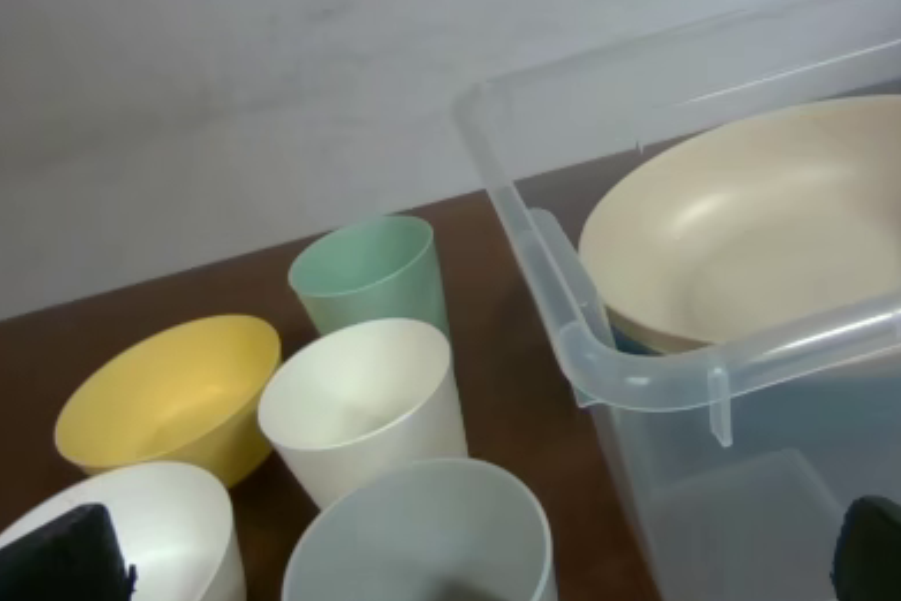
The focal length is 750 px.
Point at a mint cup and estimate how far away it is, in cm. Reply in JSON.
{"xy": [390, 242], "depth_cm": 39.8}
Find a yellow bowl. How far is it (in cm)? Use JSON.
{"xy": [160, 406], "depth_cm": 43.0}
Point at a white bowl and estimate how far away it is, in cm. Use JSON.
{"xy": [167, 498], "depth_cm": 32.6}
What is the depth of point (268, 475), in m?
0.38
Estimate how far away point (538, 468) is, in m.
0.34
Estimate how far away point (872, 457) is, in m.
0.20
